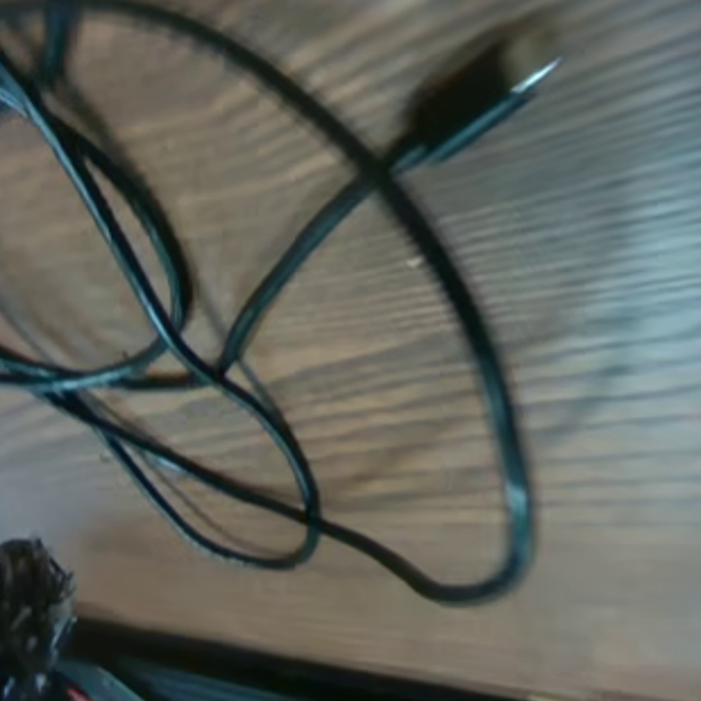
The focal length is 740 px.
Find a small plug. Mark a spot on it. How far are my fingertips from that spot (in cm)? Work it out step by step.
Where the fingertips would meet: pixel (432, 583), depth ≈ 9.5 cm
Small plug: pixel (477, 91), depth ≈ 13.7 cm
Ahead = object depth - fingertip depth = 13.7 - 9.5 = 4.2 cm
Right of the fingertips ≈ 0.8 cm
Down from the fingertips ≈ -7.6 cm
Total distance = sqrt(ahead^2 + right^2 + down^2) = sqrt(4.2^2 + 0.8^2 + (-7.6)^2) = 8.7 cm
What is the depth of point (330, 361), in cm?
20.8
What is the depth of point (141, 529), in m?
0.347
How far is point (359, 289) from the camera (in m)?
0.184
